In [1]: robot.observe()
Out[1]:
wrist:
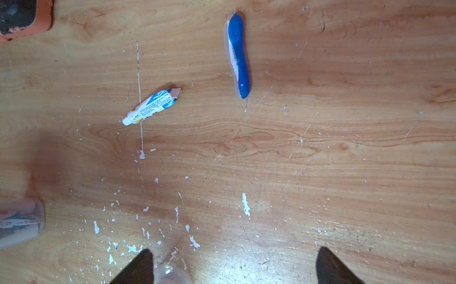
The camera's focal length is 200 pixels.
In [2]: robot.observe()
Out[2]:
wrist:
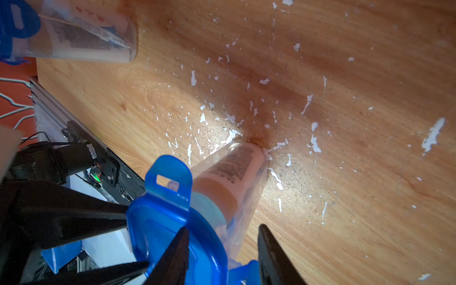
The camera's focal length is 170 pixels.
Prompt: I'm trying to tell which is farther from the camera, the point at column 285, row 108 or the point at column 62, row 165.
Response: the point at column 62, row 165

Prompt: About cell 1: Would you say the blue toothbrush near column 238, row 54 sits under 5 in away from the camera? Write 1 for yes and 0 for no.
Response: 0

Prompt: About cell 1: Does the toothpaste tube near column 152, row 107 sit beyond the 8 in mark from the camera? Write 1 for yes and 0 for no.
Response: 1

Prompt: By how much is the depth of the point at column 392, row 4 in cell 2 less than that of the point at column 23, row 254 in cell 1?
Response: 9.7 in

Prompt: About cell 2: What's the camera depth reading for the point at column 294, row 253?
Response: 9.5 in

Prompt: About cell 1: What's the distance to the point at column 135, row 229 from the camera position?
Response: 12.3 in

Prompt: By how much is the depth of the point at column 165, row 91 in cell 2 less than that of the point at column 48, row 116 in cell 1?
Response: 4.7 in

